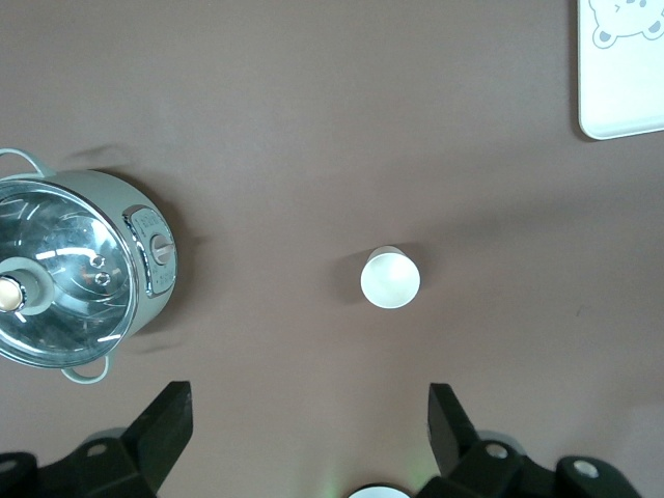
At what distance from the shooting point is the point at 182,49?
54.4 cm

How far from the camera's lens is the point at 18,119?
57.2cm

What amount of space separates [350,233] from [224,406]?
1.194ft

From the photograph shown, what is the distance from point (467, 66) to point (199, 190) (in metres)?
0.413

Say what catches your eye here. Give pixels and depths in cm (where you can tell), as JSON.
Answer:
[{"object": "glass lid", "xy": [74, 270]}, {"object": "cream bear tray", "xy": [623, 93], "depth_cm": 53.8}]

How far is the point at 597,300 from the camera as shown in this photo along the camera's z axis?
0.614 m

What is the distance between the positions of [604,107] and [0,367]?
1016 mm

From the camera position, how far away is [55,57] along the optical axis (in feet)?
1.806

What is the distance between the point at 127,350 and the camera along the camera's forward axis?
0.657 metres

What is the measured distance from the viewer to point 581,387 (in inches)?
25.59

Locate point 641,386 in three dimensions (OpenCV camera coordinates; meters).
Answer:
(0.497, 0.216, 0.647)

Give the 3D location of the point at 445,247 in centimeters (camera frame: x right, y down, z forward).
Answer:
(16.5, -0.9, 60.0)

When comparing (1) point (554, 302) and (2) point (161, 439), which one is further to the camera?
(1) point (554, 302)

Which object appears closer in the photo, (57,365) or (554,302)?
(57,365)

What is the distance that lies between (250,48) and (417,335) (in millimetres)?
485

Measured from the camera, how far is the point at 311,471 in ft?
2.309

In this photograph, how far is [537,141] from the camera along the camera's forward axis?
56.0 centimetres

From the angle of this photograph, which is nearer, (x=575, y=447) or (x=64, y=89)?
(x=64, y=89)
